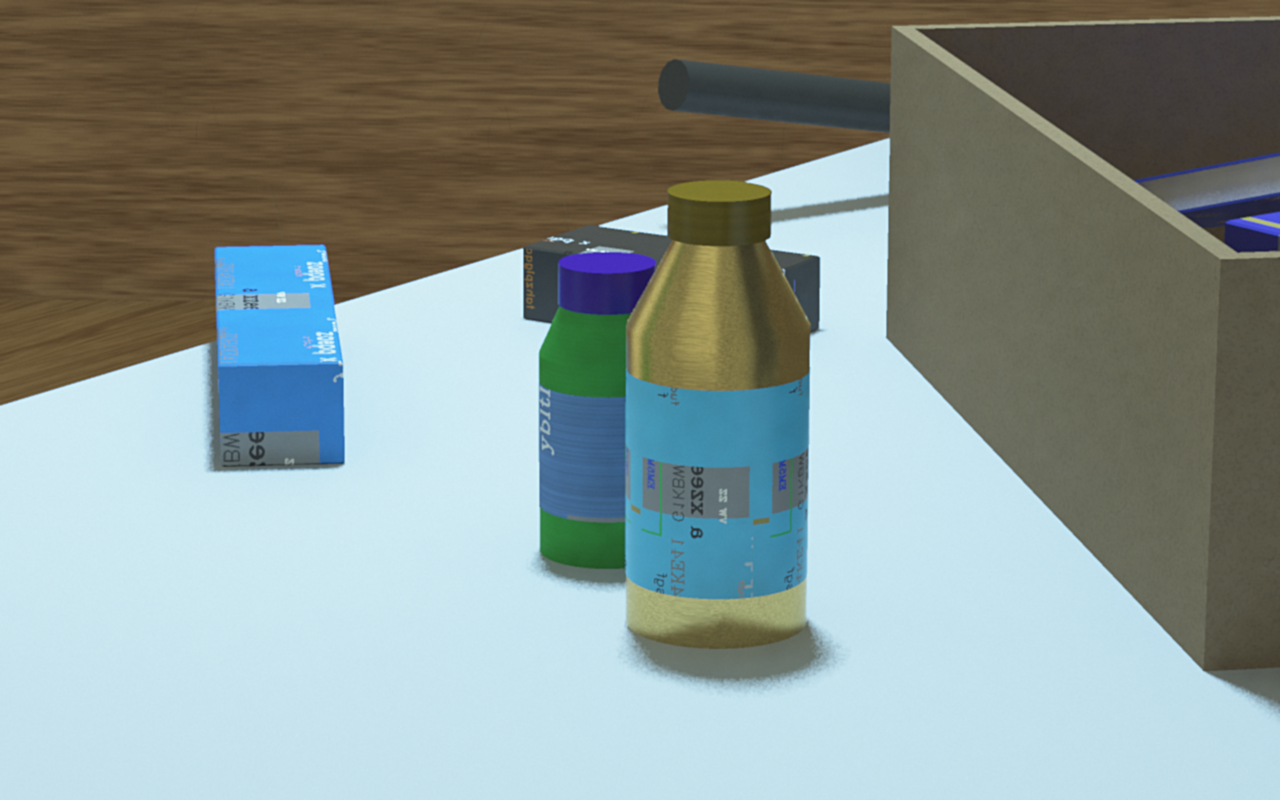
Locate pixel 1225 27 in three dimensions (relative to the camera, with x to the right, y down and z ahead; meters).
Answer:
(0.221, -0.141, 1.477)

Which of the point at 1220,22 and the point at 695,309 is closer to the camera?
the point at 695,309

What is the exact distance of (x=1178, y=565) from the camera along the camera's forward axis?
3.712 feet

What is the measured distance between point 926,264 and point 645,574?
0.322 meters

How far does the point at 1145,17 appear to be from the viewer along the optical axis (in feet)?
16.256

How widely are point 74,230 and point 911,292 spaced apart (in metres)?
3.739

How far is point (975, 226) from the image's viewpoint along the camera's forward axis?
53.14 inches

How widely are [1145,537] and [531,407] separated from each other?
0.299m

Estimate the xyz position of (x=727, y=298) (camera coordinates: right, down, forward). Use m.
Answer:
(0.025, -0.029, 1.110)

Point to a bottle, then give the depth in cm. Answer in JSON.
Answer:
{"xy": [717, 431], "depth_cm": 111.3}

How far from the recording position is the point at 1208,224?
1.407 m

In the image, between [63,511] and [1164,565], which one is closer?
[1164,565]

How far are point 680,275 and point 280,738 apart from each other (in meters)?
0.177

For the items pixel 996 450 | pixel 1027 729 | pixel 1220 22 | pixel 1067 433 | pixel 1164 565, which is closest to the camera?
pixel 1027 729

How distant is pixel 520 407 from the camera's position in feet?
4.566

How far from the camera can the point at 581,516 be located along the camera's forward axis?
3.943ft

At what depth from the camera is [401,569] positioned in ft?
3.950

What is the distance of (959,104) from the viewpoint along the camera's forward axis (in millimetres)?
1365
